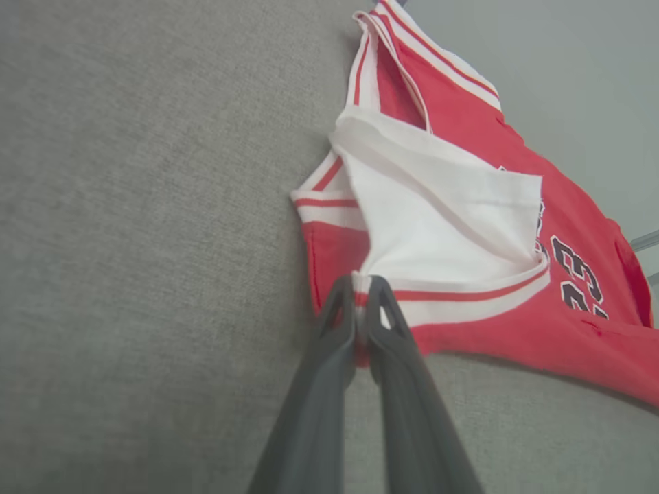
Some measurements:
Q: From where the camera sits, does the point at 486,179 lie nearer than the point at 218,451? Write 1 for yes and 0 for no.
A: 0
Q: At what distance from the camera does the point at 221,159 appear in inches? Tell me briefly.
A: Close to 5.3 in.
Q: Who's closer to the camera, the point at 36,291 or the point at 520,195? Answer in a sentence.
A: I'd say the point at 36,291.
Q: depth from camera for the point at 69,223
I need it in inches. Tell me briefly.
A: Close to 4.0 in.
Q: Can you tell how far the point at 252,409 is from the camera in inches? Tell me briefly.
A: Looks like 4.2 in.
